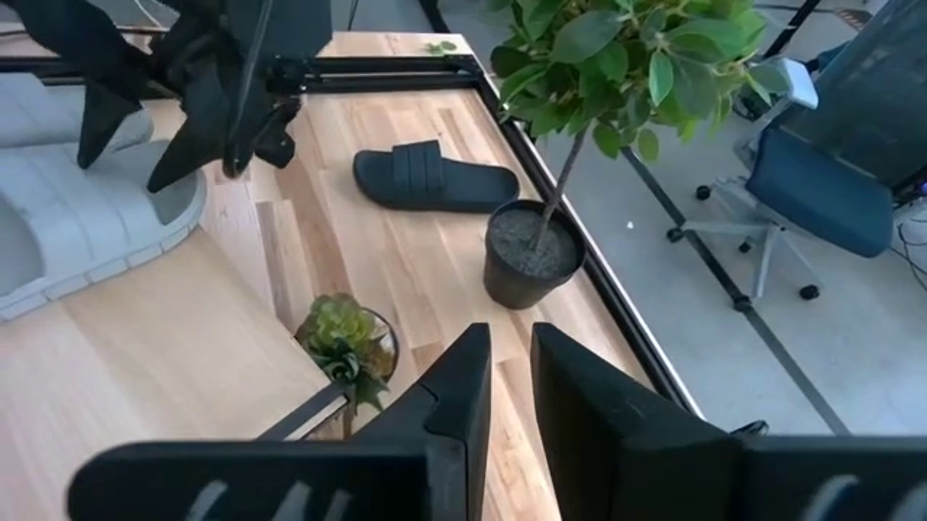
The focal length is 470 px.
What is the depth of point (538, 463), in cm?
52.0
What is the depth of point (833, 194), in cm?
184.7
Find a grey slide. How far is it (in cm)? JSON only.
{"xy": [39, 109], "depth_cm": 36.7}
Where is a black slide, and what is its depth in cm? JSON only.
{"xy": [407, 178], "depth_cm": 65.2}
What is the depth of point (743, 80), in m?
0.330
